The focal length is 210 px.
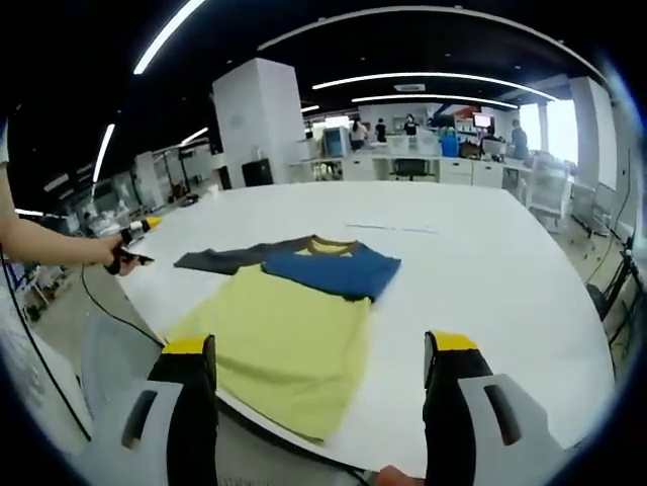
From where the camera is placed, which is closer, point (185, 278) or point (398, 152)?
point (185, 278)

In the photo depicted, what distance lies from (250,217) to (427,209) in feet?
2.361

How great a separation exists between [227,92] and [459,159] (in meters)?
3.435

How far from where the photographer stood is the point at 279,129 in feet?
9.491

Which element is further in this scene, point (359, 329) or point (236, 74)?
point (236, 74)

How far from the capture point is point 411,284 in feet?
1.251

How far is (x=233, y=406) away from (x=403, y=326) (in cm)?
27.8

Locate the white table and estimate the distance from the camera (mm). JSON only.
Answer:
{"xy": [485, 273], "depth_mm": 349}

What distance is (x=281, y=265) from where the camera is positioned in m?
0.501

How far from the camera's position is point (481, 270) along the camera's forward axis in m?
0.361

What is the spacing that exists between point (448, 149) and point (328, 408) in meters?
2.630

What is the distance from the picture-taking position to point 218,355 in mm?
276

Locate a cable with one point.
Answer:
[106, 309]

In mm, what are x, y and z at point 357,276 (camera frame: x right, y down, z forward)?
(76, 66, 417)

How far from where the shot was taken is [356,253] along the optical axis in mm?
500

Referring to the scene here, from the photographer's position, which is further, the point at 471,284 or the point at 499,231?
the point at 499,231

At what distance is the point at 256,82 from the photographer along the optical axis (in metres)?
2.361

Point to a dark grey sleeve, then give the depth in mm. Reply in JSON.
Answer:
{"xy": [214, 259], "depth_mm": 584}

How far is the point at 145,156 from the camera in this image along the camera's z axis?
483.8 centimetres

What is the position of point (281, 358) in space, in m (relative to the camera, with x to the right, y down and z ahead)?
(-0.054, 0.166, 0.274)
